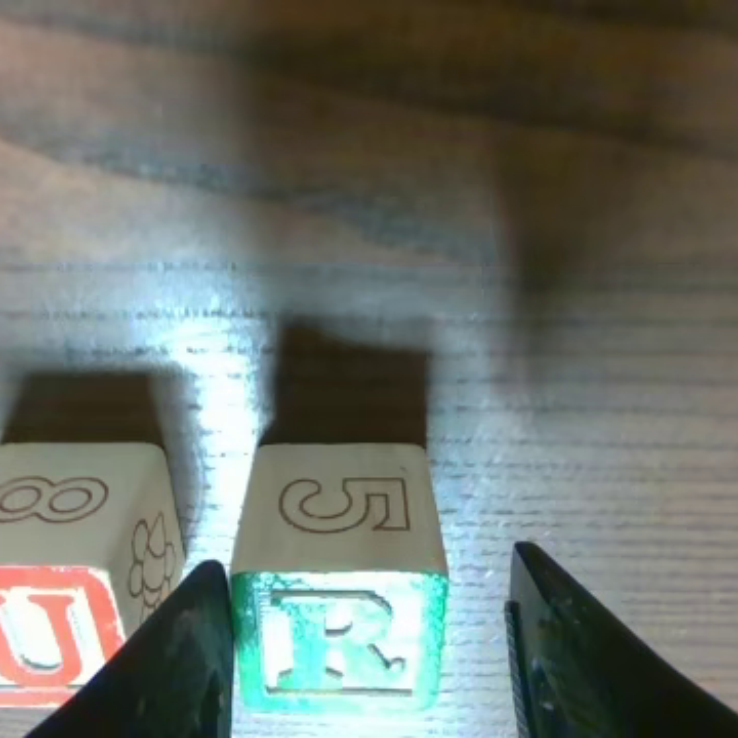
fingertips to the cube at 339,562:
Left: 0.2 centimeters, up: 0.9 centimeters, back: 0.0 centimeters
